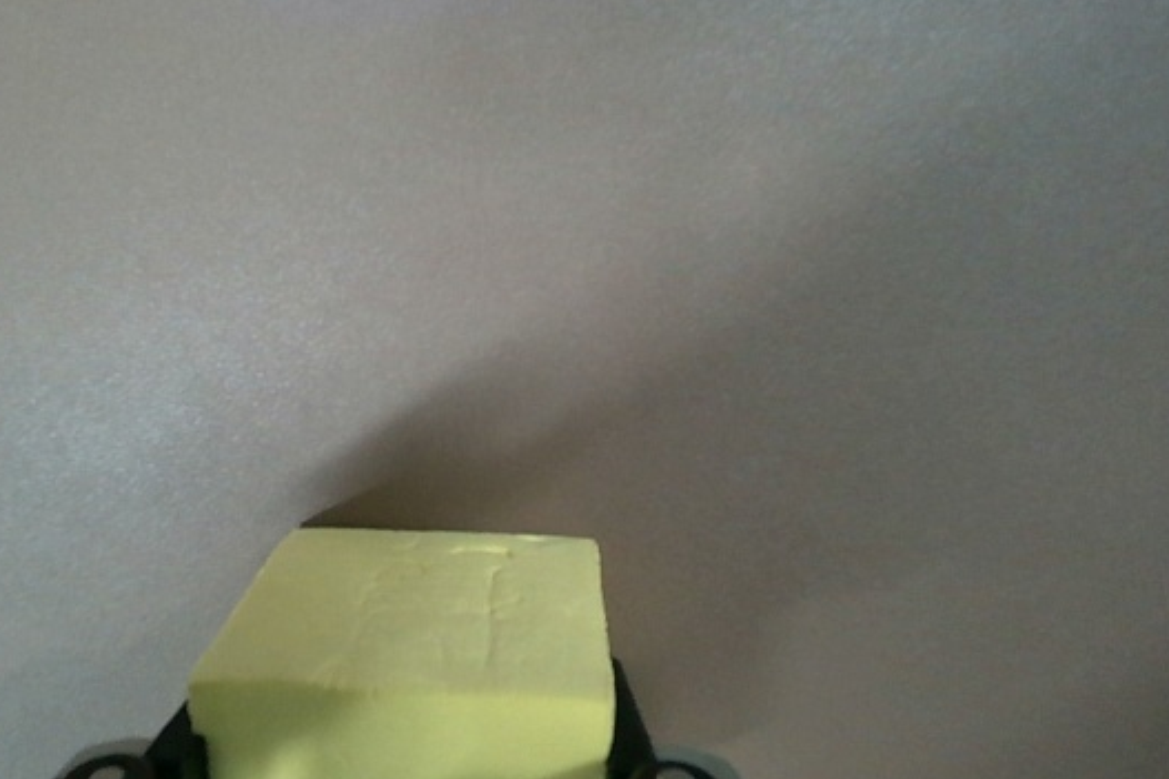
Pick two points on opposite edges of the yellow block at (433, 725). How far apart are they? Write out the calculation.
Physical size ≈ 6.0 cm
Edges: (196, 725), (611, 725)
Apparent size = 611 − 196 = 415 px
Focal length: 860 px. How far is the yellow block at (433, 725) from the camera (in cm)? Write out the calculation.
Distance from the camera = focal length × physical size / apparent size = 860 × 6.0 / 415 = 12.4 cm
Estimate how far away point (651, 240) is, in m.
0.159
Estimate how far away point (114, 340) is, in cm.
17.3
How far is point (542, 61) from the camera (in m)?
0.153
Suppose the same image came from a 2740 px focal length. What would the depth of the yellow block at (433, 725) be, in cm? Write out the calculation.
Distance from the camera = focal length × physical size / apparent size = 2740 × 6.0 / 415 = 39.6 cm
